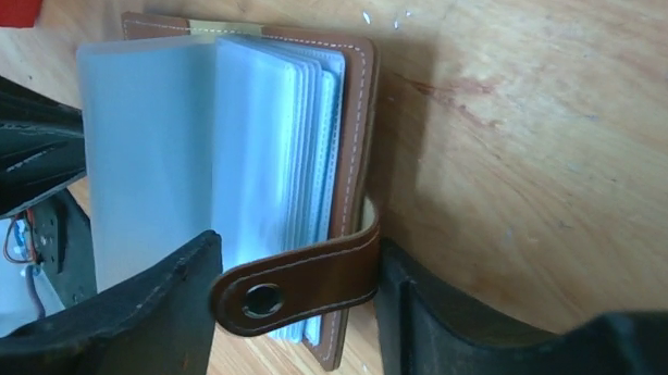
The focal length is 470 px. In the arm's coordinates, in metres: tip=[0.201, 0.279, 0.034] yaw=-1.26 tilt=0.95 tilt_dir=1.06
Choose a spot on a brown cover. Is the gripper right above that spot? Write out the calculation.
Brown cover: at (324, 275)
Where the gripper would land: (296, 242)
Error right in the picture ≈ 0.026 m
Error up in the picture ≈ 0.002 m
Picture right, in the arm's axes = (cos(yaw), sin(yaw)) = (cos(-1.26), sin(-1.26)) = (0.306, -0.952)
Picture up, in the arm's axes = (-sin(yaw), cos(yaw)) = (0.952, 0.306)
Move = error right · picture right + error up · picture up = 0.026 · (0.306, -0.952) + 0.002 · (0.952, 0.306) = (0.010, -0.024) m
New position = tip + move = (0.201, 0.279) + (0.010, -0.024) = (0.211, 0.255) m
Length of the move = √(0.010² + (-0.024)²) = 0.026 m
Lined up (within 0.02 m)? 0.026 ≥ 0.02, so no
